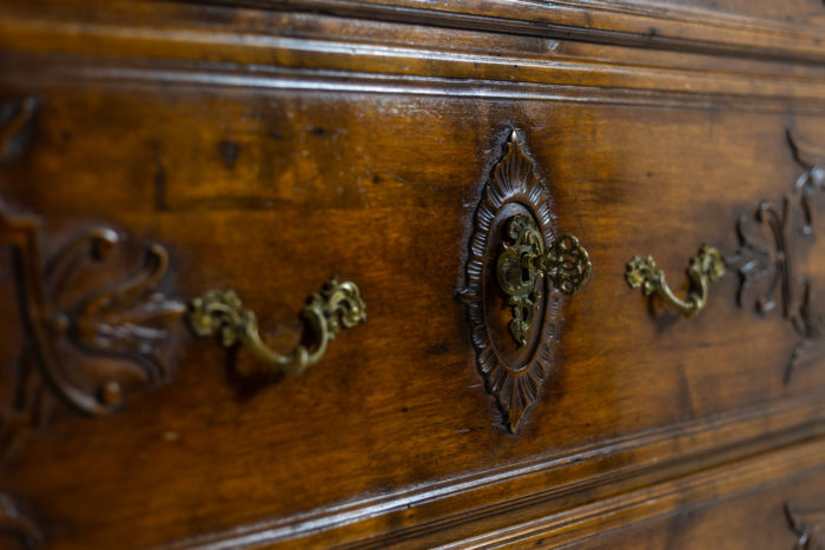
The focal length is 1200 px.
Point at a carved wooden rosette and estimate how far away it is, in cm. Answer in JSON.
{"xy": [489, 298], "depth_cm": 58.3}
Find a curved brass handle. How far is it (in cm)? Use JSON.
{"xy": [246, 323], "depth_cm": 49.8}
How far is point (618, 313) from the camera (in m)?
0.638
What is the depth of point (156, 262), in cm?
48.4
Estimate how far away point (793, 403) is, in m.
0.741
